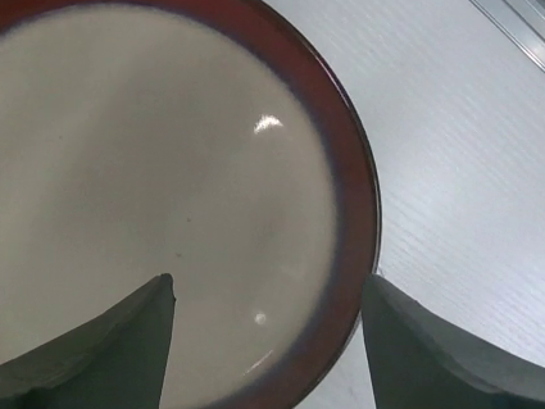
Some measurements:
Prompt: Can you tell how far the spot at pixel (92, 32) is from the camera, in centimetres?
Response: 19.0 cm

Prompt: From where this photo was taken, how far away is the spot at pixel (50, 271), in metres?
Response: 0.204 m

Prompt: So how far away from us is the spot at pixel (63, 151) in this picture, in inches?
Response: 7.7 in

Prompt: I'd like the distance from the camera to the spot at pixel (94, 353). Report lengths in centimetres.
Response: 8.6 cm

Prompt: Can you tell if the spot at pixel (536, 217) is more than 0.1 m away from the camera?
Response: yes

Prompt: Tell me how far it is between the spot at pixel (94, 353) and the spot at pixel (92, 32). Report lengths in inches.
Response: 5.6 in

